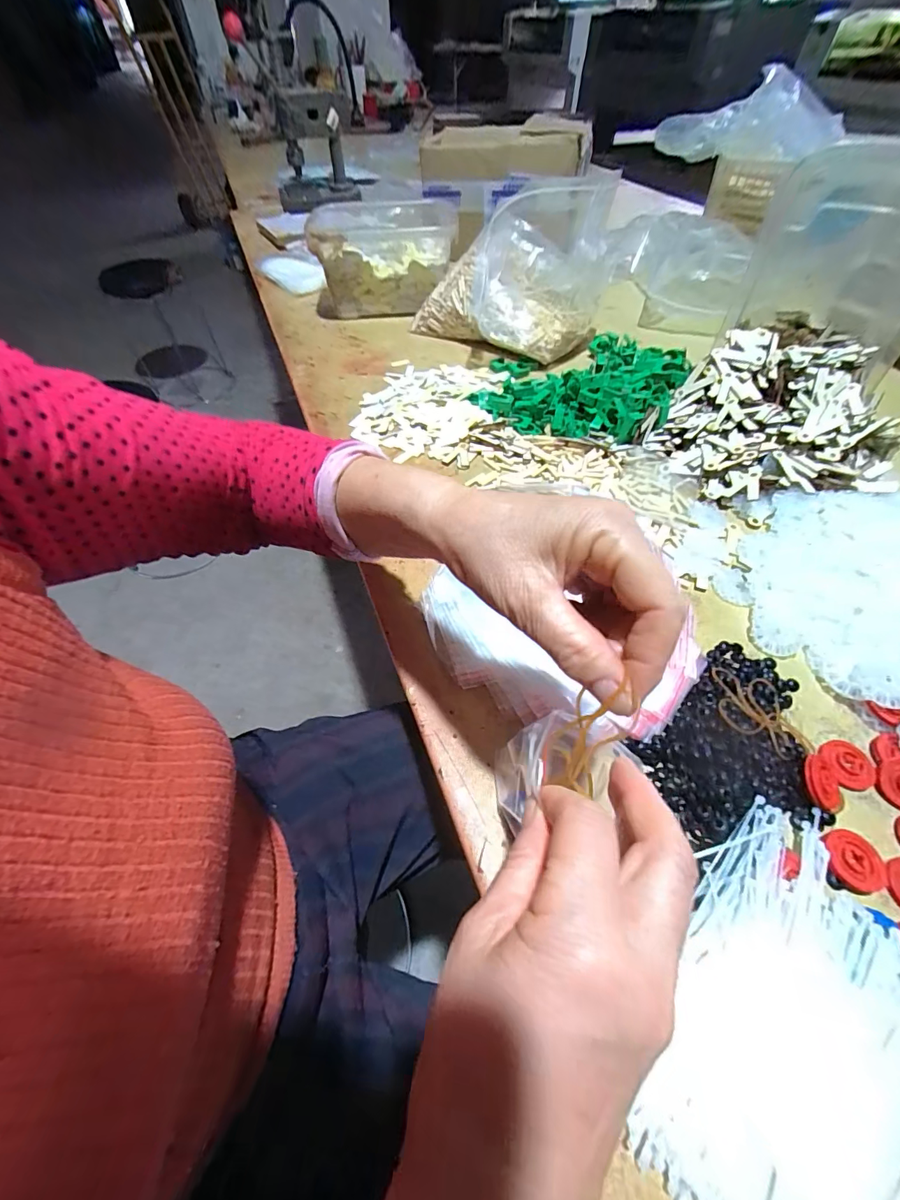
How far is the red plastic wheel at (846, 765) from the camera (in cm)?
29.9
